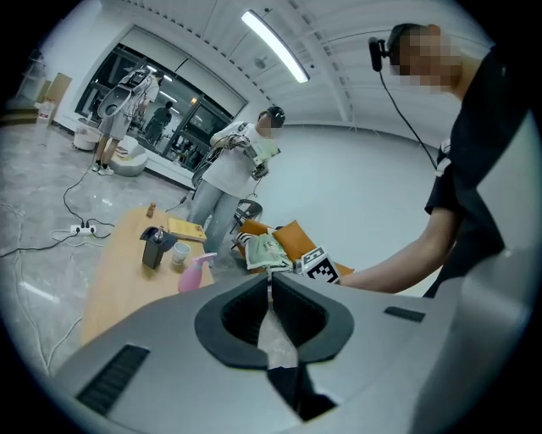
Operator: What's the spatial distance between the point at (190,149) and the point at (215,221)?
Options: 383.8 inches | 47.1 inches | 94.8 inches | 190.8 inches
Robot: 94.8 inches
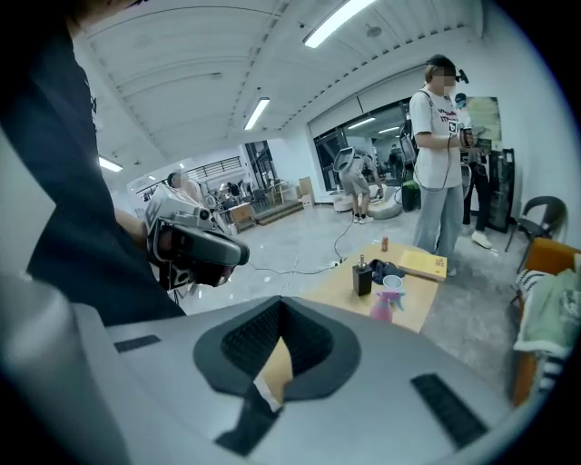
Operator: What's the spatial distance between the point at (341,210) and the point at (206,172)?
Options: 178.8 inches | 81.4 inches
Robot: 178.8 inches
